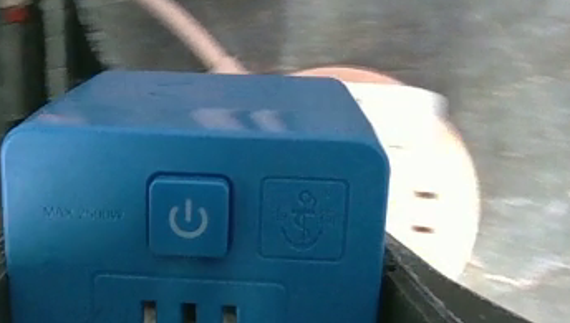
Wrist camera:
estimated depth of pixel [224, 244]	10.4 cm
depth reading for pixel [516, 192]	28.8 cm
nearest to cam (pixel [309, 181]|pixel [487, 199])	pixel [309, 181]
greater camera distance (pixel [497, 125], pixel [196, 307])	pixel [497, 125]
pixel [492, 169] distance from viewpoint	28.8 cm
